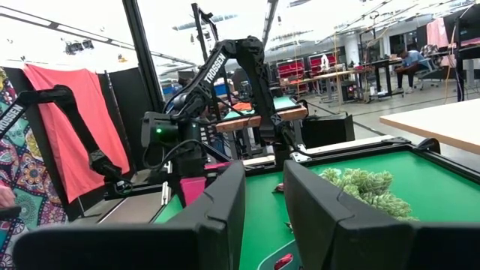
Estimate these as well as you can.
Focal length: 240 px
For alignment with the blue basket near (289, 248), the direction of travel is right.
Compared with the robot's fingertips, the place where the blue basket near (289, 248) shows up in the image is lower.
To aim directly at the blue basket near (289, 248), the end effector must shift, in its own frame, down.
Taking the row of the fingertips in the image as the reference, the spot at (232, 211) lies below it.
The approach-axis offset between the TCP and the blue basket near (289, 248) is 16.4 cm.
